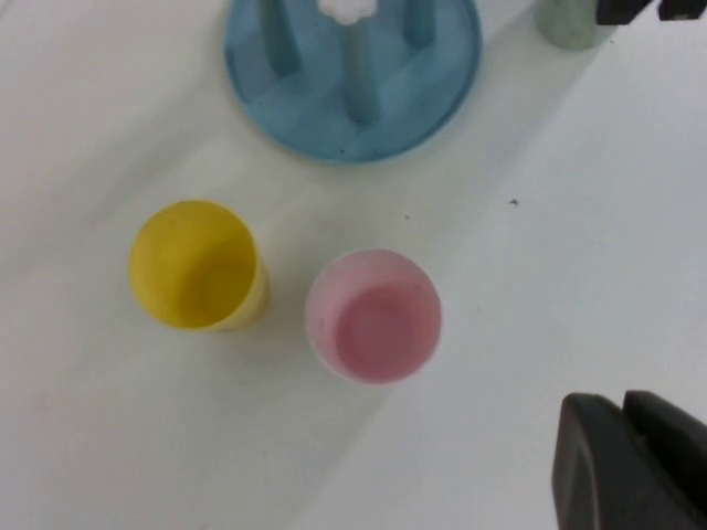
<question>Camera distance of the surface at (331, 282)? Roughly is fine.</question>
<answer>roughly 40 cm</answer>
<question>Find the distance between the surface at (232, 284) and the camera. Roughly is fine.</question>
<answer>roughly 47 cm</answer>
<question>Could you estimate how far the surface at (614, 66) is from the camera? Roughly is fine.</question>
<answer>roughly 49 cm</answer>
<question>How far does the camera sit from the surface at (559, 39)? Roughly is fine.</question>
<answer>roughly 49 cm</answer>
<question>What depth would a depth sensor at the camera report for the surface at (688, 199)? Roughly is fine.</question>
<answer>roughly 47 cm</answer>
